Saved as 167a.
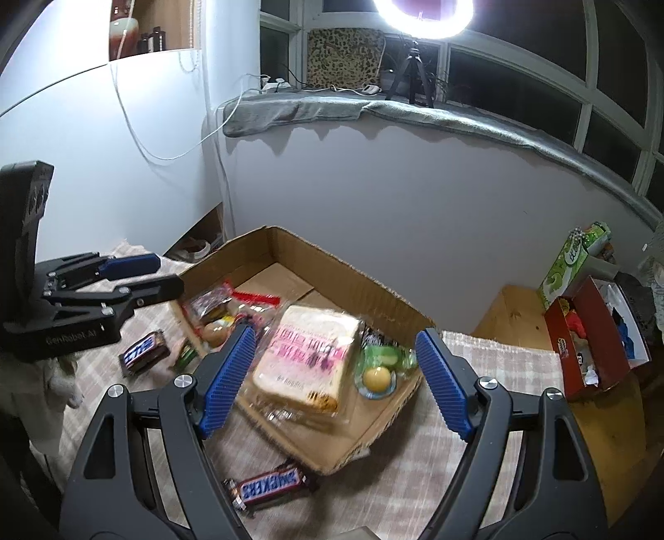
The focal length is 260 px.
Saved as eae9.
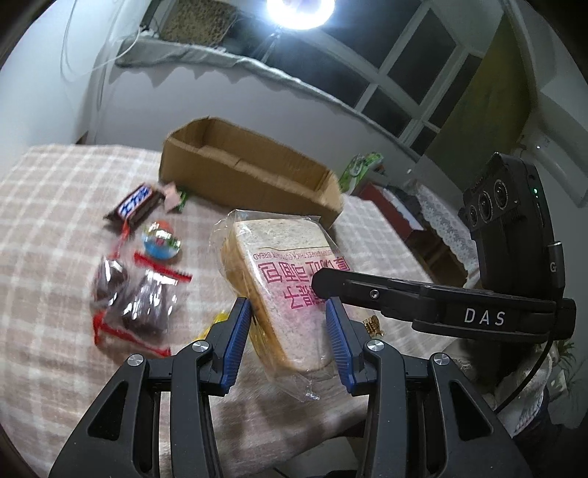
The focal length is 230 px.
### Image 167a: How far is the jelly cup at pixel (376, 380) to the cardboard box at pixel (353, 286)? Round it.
11 cm

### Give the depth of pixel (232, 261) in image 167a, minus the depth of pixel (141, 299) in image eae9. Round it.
19 cm

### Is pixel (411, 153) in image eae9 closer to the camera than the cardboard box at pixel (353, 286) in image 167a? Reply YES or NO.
NO

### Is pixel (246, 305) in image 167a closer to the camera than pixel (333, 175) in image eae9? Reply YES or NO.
YES

